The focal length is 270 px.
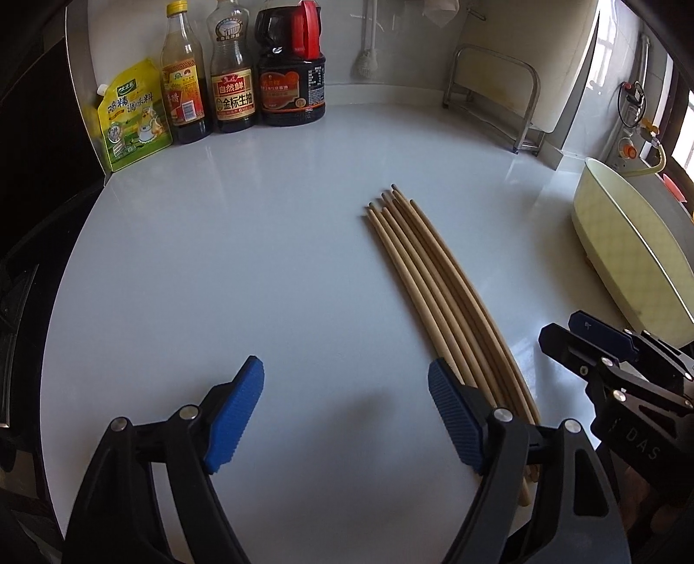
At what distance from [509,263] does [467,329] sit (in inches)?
3.48

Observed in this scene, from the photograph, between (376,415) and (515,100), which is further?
(515,100)

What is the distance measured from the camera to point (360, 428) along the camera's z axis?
122 mm

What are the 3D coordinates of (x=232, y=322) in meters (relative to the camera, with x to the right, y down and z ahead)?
(-0.070, 0.020, 0.153)

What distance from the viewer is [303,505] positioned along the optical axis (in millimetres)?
98

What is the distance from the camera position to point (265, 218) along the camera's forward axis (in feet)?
0.679

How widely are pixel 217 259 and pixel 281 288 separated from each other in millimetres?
59

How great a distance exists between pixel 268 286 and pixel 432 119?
41.9cm

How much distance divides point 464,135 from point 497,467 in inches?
17.96

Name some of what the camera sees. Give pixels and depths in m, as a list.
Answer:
- chopsticks (438, 295): 0.164 m

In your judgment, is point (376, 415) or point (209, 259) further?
point (209, 259)

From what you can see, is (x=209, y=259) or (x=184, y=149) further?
(x=184, y=149)

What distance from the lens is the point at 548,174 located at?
1.041 ft

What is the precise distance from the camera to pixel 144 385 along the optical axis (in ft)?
0.404

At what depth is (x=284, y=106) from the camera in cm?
30.0

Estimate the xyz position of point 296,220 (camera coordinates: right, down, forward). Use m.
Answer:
(-0.040, -0.057, 0.206)

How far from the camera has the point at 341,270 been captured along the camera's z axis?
0.179 m

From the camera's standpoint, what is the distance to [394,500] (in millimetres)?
100
